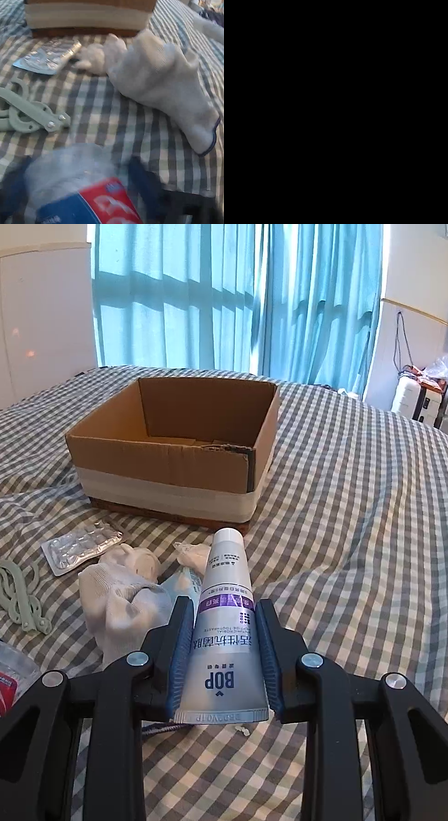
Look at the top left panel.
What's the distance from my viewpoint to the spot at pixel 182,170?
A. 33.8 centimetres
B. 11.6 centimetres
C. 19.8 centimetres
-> B
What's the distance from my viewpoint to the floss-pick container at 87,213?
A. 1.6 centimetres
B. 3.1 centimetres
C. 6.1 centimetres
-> C
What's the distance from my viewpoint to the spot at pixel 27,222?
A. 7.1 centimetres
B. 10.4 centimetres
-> A
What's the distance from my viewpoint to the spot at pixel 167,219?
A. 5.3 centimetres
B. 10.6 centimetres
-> A
